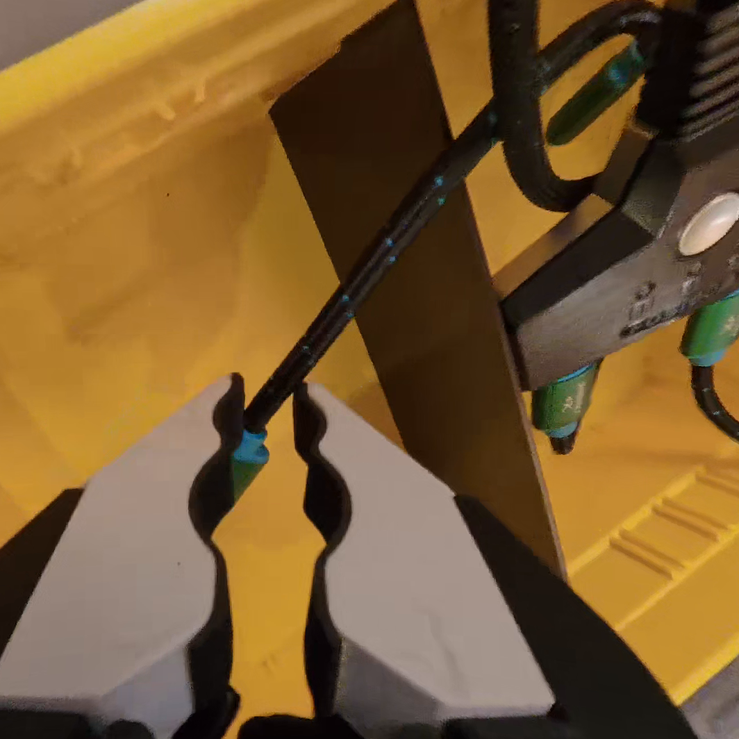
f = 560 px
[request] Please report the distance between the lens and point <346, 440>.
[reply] approx. 4.2 inches
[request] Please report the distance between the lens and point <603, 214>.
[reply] approx. 5.4 inches
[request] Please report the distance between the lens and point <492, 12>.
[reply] approx. 3.9 inches
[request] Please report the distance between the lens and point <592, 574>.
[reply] approx. 8.3 inches
